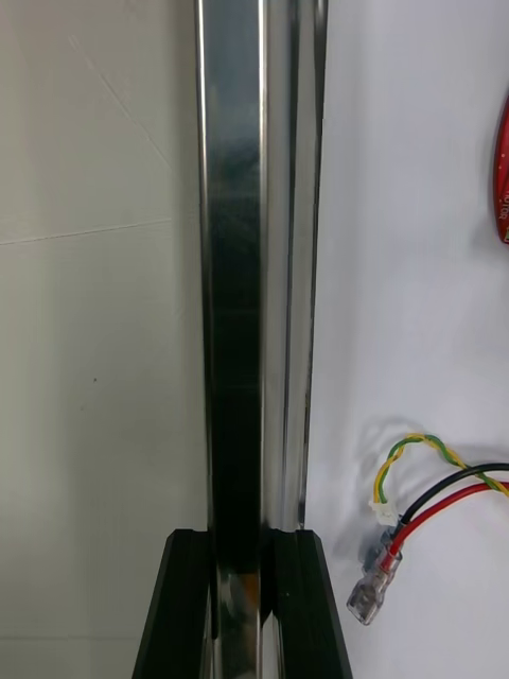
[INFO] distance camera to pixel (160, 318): 10.4 centimetres
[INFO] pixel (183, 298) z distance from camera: 10.3 centimetres
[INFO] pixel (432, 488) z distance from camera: 11.2 centimetres
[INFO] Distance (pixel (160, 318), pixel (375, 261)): 5.4 centimetres
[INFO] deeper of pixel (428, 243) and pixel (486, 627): Pixel (486, 627)
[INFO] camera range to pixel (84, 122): 9.3 centimetres
